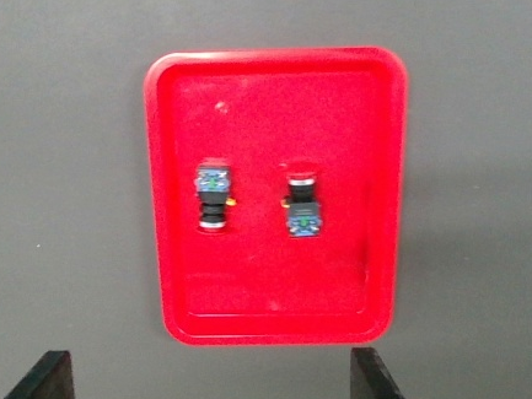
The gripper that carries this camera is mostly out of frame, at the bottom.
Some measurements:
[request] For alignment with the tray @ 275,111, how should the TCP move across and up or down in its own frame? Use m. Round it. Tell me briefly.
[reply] Move 0.04 meters right and 0.13 meters up.
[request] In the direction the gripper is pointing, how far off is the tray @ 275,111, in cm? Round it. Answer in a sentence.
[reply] The fingertips would draw even with the tray @ 275,111 after a forward move of 36 centimeters.
